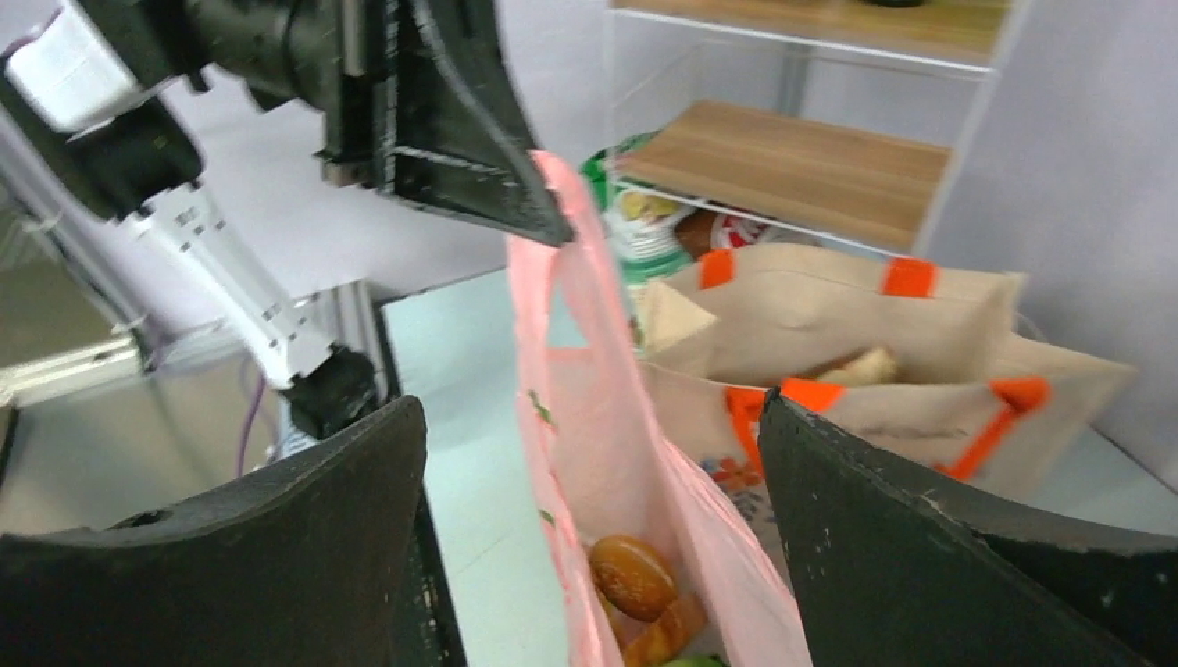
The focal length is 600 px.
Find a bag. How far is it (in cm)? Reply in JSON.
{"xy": [778, 309], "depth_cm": 57.7}
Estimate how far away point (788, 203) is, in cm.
55.7
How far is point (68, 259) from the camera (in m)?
0.73
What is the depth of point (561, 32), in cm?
77.7
